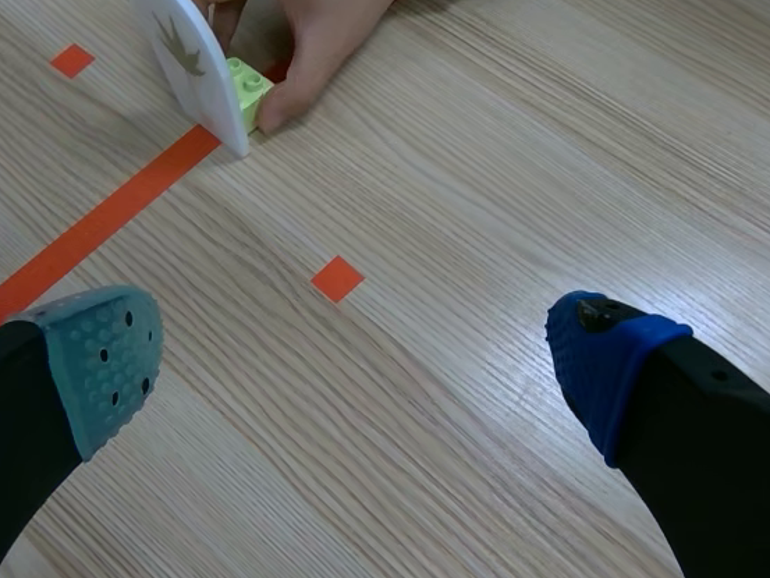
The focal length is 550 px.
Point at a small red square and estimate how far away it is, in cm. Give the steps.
Position in the image: (336, 279)
Endpoints: (324, 293), (350, 266)
Apparent size = √((350 − 324)² + (293 − 266)²) = 37 px
True size ≈ 1.9 cm
Distance = focal length × true size ÷ apparent size = 550 × 1.9 ÷ 37 = 28.2 cm
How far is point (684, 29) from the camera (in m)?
0.355
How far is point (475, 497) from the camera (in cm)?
24.4
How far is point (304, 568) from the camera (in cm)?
23.1
